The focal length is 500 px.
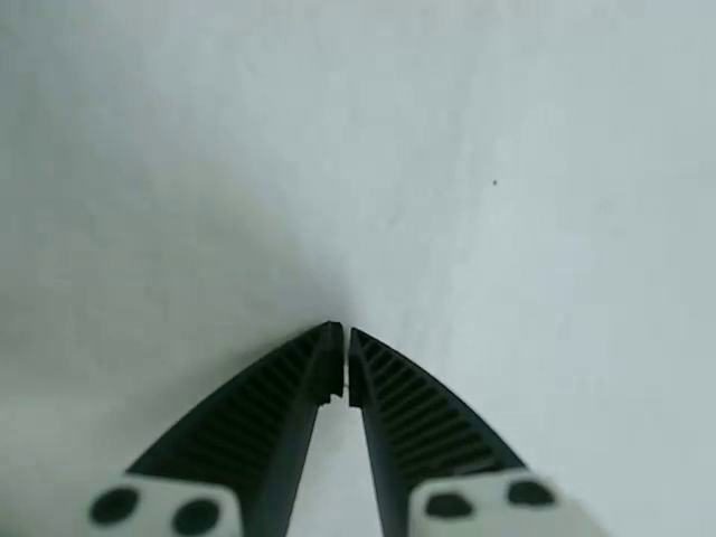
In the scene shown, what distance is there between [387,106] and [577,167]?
0.170 ft

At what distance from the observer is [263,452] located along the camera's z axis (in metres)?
0.087

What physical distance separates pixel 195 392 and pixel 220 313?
0.020 m

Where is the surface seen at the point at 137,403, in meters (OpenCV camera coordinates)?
(-0.054, 0.031, 0.118)

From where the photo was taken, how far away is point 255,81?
111 millimetres

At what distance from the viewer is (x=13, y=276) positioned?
10.8cm

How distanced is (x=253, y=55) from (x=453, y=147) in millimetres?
50

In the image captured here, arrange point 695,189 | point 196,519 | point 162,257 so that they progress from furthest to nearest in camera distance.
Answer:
point 695,189 → point 162,257 → point 196,519

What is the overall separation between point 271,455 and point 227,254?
49 mm

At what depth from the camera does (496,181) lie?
126 millimetres

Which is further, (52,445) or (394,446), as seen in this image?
(52,445)

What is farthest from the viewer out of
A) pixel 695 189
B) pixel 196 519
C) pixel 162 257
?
pixel 695 189

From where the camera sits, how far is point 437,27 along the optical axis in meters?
0.116

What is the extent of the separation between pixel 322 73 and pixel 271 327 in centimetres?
6.0

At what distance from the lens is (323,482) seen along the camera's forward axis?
0.428ft

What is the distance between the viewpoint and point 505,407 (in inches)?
5.40

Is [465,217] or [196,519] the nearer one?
[196,519]

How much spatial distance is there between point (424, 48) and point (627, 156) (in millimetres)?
60

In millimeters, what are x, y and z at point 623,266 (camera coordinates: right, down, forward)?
(69, -1, 137)

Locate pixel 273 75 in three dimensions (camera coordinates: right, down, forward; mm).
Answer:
(-21, -43, 111)

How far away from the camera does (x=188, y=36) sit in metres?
0.107

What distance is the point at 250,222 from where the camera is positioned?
11.6 centimetres

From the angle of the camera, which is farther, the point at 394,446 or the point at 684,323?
the point at 684,323
